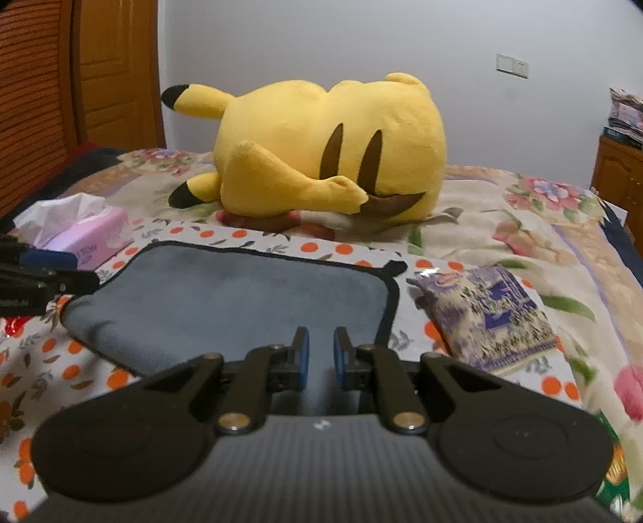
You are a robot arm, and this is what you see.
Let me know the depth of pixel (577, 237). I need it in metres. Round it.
0.44 metres.
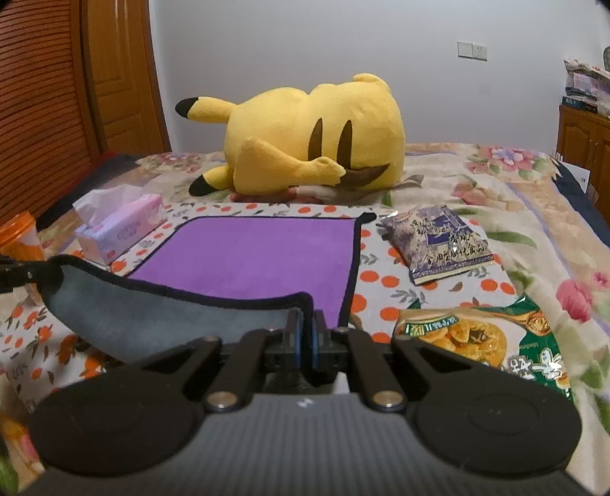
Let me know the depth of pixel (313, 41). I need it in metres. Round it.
1.26 metres.
